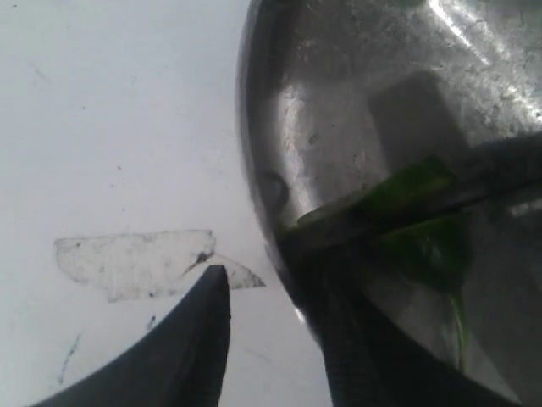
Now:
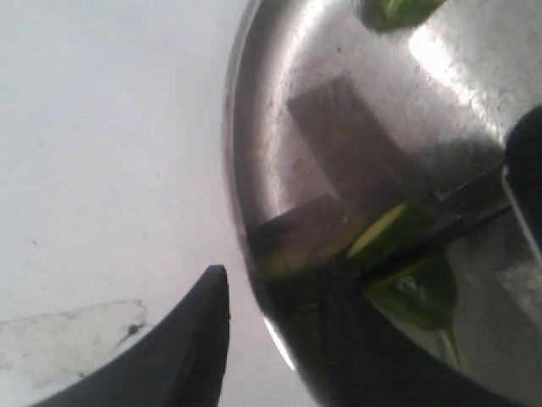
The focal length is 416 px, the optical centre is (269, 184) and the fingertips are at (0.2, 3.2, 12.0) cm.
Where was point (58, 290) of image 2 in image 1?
[135, 214]
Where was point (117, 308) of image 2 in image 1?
[189, 236]
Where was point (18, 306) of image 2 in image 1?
[98, 225]
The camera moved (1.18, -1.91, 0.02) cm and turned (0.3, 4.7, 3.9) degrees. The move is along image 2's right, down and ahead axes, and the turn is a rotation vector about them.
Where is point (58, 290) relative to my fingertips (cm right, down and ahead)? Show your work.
In image 1: (135, 214)
Lens distortion: small
Without the rotation = (135, 214) rotated by (-0.3, -4.7, -3.9) degrees = (99, 228)
Parallax in y = 228 - 290 = -62 px
Pixels from centre = 228 - 184 = 44 px
Depth = (focal length * move down - pixels from centre * move ahead) / parallax = (416 * (-1.91) - 44 * 0.02) / (-62) = (-794.56 - 0.88) / (-62) = -795.44 / (-62) = 12.8 cm
Right of the camera = (x - centre x) * depth / focal length = (58 - 269) * 12.8 / 416 = -6.5 cm
Down from the camera = (y - centre y) * depth / focal length = (290 - 184) * 12.8 / 416 = 3.3 cm
From the fingertips = (right, down, depth) - fingertips = (-6.5, 3.3, 12.8) - (0.2, 3.2, 12.0) = (-6.7, 0.1, 0.8) cm
Between the fingers? no
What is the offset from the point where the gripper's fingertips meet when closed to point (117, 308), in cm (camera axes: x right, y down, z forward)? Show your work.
In image 1: (189, 236)
Lens distortion: small
Without the rotation = (189, 236) rotated by (-0.3, -4.7, -3.9) degrees = (157, 246)
Parallax in y = 246 - 308 = -62 px
Pixels from centre = 246 - 184 = 62 px
Depth = (focal length * move down - pixels from centre * move ahead) / parallax = (416 * (-1.91) - 62 * 0.02) / (-62) = (-794.56 - 1.24) / (-62) = -795.8 / (-62) = 12.8 cm
Right of the camera = (x - centre x) * depth / focal length = (117 - 269) * 12.8 / 416 = -4.7 cm
Down from the camera = (y - centre y) * depth / focal length = (308 - 184) * 12.8 / 416 = 3.8 cm
From the fingertips = (right, down, depth) - fingertips = (-4.7, 3.8, 12.8) - (0.2, 3.2, 12.0) = (-4.9, 0.6, 0.8) cm
Between the fingers? maybe
